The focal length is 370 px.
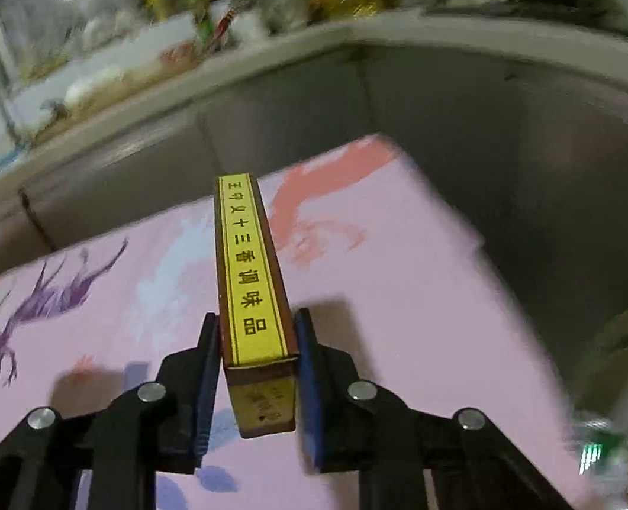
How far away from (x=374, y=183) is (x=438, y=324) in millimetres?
175

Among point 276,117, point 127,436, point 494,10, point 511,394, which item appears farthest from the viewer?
point 276,117

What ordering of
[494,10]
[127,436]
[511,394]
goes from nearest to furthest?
[127,436] → [511,394] → [494,10]

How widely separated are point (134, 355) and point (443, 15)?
65.8 centimetres

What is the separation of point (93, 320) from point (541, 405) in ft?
1.198

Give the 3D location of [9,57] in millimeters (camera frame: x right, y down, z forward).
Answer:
(-1025, -688, 782)

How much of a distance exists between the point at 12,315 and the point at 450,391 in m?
0.479

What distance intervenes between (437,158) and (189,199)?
49.6cm

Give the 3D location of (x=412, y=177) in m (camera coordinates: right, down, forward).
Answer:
(0.097, -0.073, 0.337)

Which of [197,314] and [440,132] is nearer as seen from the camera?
[197,314]

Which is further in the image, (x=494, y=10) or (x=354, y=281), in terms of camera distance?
(x=494, y=10)

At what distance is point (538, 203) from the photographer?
0.476 m

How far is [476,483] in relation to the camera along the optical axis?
0.198 feet

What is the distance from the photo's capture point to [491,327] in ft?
0.664

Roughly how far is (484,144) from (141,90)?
637mm

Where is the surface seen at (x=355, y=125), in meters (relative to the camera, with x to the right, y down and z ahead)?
(0.101, -0.293, 0.792)

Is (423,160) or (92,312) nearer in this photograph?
(92,312)

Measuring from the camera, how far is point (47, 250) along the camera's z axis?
23.20 inches

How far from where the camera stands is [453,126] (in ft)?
1.886

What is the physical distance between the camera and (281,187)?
0.400 m

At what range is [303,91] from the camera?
0.699 meters

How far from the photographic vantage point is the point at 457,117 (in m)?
0.553

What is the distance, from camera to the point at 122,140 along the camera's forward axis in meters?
0.577
